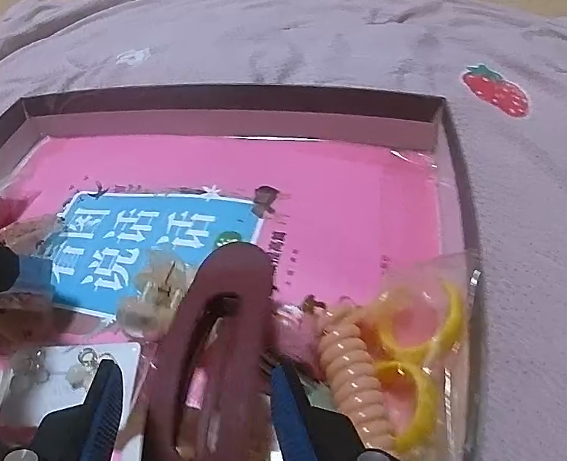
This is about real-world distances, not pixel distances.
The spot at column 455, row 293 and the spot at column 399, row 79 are 21.4 centimetres apart.
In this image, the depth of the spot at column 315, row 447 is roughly 8.5 centimetres.
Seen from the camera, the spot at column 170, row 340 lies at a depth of 14.6 centimetres.
